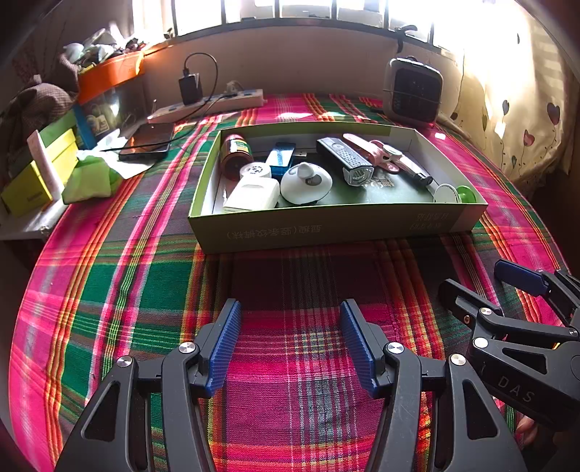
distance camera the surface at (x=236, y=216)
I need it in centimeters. 12.4 centimeters
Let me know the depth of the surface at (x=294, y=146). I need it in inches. 8.4 inches
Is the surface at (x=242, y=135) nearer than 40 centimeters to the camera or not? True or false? true
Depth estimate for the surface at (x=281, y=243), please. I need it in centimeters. 14.7 centimeters
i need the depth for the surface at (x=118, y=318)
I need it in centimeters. 11.7 centimeters
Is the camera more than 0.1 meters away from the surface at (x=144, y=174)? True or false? true
